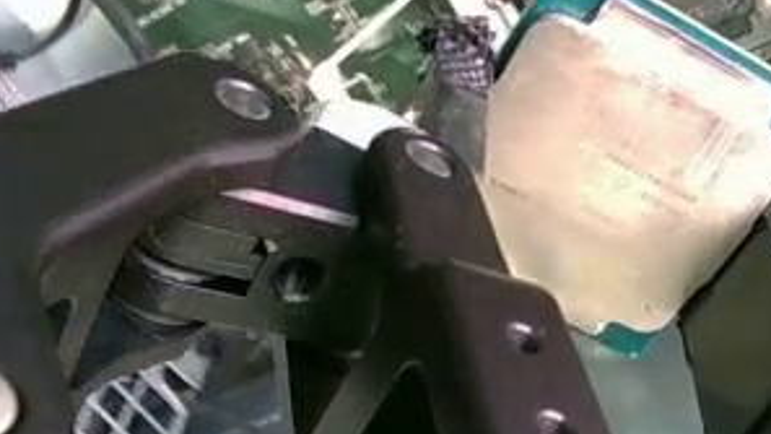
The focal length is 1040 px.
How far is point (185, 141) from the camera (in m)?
0.092
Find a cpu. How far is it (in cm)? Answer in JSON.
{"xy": [642, 167], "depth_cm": 14.3}
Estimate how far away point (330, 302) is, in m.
0.106
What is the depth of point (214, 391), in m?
0.386
